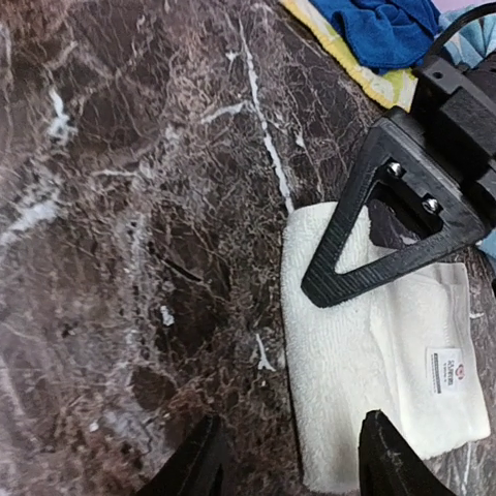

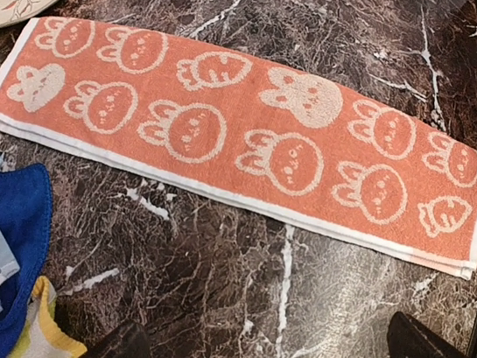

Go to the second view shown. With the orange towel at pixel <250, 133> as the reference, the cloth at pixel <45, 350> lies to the left in the picture.
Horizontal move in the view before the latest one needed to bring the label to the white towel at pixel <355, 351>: left.
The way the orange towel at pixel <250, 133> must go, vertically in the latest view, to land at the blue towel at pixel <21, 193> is down.
